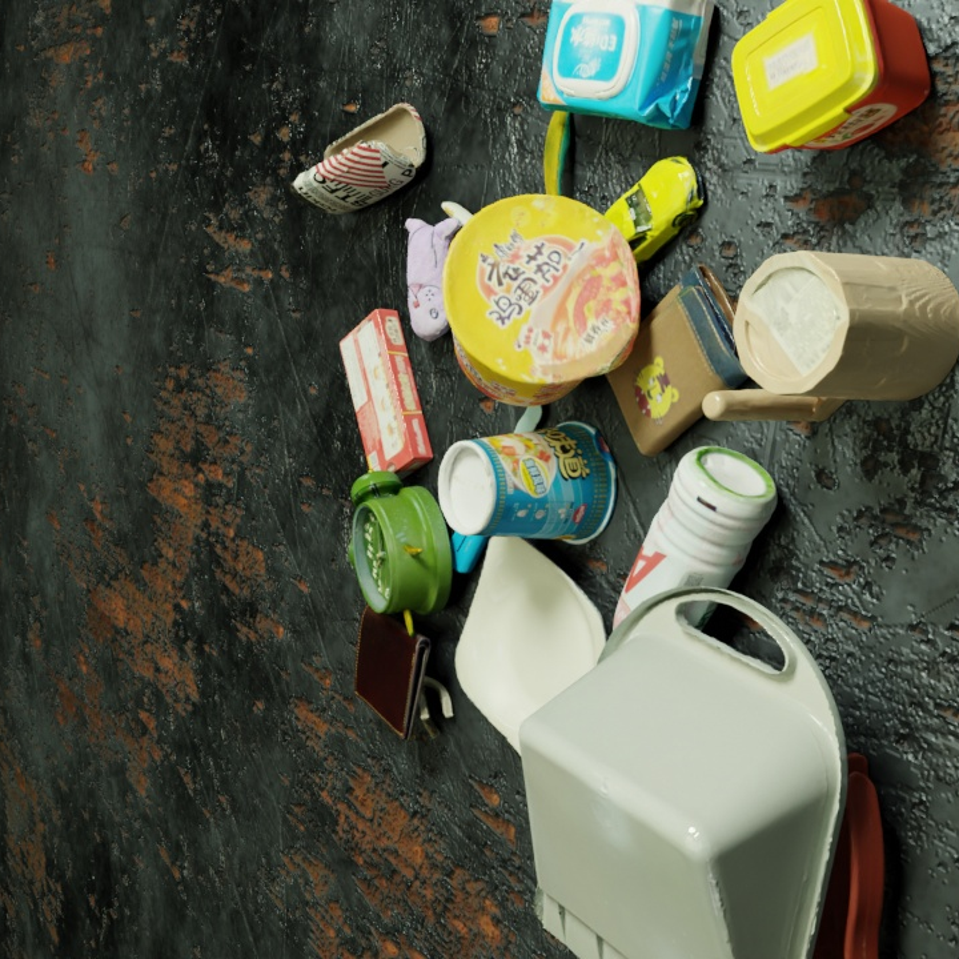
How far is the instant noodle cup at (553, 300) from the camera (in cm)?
87.8
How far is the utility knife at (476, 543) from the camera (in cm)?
102.9
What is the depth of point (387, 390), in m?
1.141
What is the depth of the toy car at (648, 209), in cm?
86.6
